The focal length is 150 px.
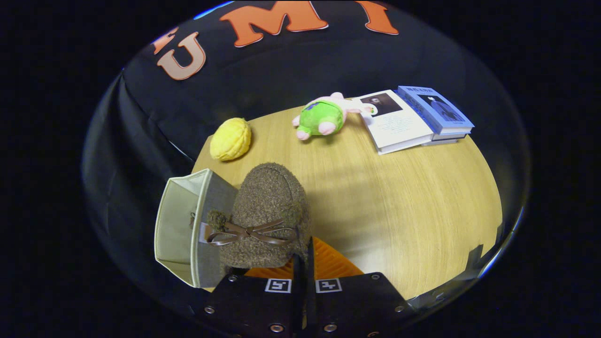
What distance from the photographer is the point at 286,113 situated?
1.902 feet

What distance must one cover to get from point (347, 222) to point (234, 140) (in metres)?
0.409

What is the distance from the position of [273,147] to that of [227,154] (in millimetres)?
150

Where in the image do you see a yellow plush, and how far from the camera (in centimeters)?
(230, 139), 42.4 centimeters

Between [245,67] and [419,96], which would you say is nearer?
[419,96]

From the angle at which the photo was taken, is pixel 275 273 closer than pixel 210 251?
Yes

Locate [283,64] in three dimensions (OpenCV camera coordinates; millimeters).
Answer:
(-81, -489, 438)

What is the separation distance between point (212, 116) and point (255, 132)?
0.337 meters

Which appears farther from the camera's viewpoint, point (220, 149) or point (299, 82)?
point (299, 82)

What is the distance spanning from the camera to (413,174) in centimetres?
31.1

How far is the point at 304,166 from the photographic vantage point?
40.7 centimetres

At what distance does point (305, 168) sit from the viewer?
0.404m

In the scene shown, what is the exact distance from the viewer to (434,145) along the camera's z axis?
12.98 inches

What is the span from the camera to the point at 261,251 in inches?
3.68

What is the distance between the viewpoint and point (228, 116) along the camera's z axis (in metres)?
0.656

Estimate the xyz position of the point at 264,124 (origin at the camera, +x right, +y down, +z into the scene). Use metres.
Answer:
(-0.162, -0.233, 0.572)

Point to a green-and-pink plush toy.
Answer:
(324,117)

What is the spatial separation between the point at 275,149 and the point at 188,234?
393 millimetres

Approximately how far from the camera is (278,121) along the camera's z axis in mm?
557

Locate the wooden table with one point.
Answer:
(399, 211)
